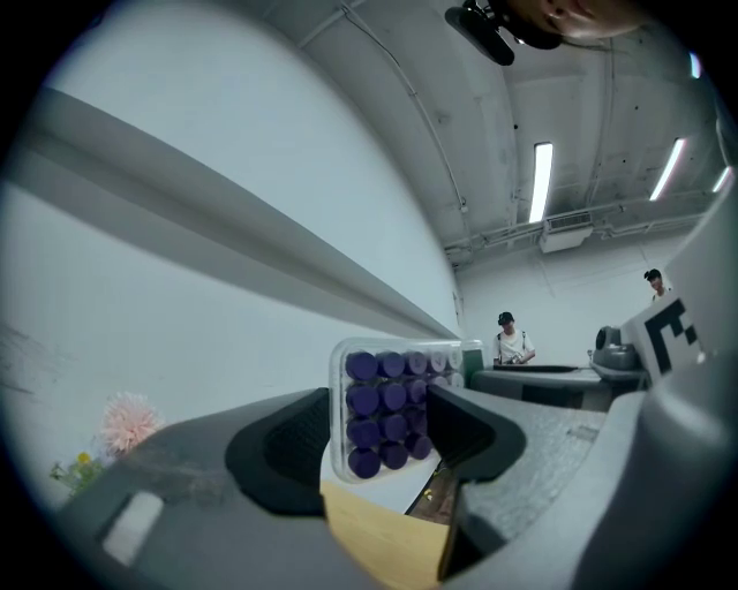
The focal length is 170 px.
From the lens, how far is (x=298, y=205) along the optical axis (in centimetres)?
41.1

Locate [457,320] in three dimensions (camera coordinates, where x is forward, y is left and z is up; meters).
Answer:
(2.330, -1.200, -0.329)

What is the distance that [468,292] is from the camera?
10.555ft

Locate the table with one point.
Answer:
(382,537)

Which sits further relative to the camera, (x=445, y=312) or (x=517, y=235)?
(x=517, y=235)

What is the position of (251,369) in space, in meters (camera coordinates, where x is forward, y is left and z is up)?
(0.378, 0.313, -0.185)

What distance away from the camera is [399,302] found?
37.44 inches

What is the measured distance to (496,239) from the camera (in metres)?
2.546

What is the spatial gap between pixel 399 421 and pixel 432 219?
270.6cm

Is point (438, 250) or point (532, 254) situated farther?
point (532, 254)

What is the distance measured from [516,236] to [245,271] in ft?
11.955

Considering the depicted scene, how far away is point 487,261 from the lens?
3.138 metres

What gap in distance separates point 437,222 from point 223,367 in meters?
2.780

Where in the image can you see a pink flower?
(128, 421)

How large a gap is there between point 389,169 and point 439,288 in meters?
1.205

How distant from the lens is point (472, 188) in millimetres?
1959

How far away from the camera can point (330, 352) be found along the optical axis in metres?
0.615

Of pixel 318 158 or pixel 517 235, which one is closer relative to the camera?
pixel 318 158

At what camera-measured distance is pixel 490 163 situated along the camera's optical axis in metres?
1.569

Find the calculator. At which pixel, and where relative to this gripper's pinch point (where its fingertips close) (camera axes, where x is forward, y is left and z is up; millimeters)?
[385, 411], offset (-20, 1, -13)
